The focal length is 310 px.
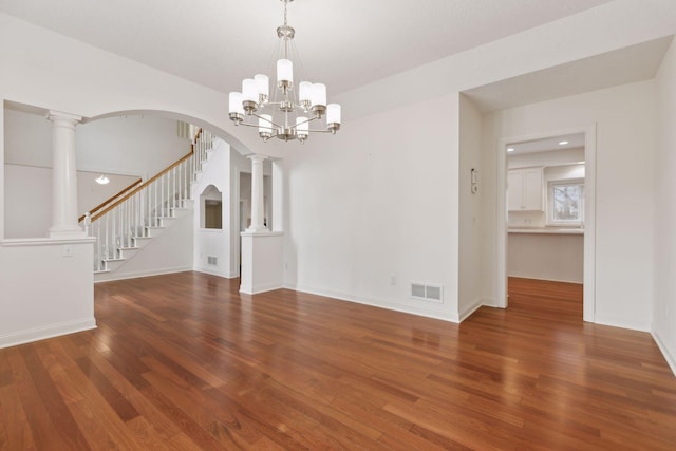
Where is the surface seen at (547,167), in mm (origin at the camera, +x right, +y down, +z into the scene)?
(4786, -1326, 6969)

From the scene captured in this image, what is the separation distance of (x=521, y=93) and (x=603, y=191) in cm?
148

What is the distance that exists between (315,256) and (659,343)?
408 centimetres

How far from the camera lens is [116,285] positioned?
5594 mm

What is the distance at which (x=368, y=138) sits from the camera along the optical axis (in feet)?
14.4

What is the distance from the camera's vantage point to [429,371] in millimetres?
2416

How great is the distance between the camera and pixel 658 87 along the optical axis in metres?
3.08

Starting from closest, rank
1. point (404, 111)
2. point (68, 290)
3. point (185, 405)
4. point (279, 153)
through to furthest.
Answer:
1. point (185, 405)
2. point (68, 290)
3. point (404, 111)
4. point (279, 153)

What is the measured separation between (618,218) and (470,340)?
2247mm

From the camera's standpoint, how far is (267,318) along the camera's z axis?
375cm

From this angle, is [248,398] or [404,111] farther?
[404,111]

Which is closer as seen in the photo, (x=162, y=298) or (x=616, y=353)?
(x=616, y=353)

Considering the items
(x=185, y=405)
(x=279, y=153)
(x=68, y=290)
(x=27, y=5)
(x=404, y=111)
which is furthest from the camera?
(x=279, y=153)

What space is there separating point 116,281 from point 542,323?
7124 mm

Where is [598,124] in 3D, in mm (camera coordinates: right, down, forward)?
(3035, -1182, 3559)

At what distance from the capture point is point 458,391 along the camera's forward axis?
83.8 inches

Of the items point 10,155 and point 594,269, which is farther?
point 10,155

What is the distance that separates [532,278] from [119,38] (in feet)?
24.5

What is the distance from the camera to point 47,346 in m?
2.87

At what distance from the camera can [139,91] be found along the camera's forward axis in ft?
12.1

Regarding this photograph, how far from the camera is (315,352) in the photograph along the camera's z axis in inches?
110

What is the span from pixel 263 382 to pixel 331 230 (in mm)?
2836

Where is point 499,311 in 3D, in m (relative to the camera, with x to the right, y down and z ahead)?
(2.15, 1.14, 4.07)
